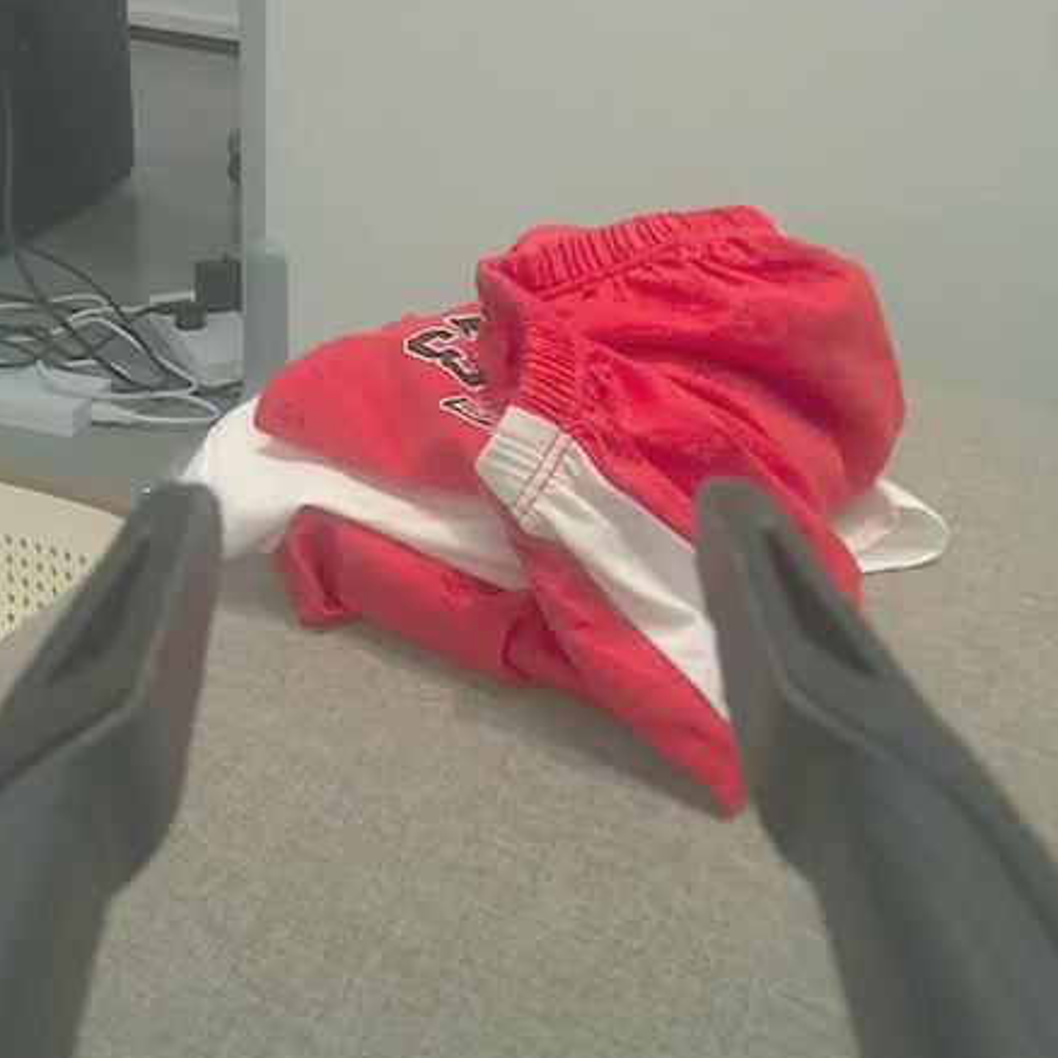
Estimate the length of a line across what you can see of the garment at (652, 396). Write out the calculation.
Physical span: about 15.0 cm
Endpoints: (444, 656), (783, 234)
Span in pixels = sqrt((783 - 444)^2 + (656 - 234)^2) = 541 px
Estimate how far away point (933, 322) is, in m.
0.795
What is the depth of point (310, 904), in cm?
25.6
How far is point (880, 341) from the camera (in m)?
0.355
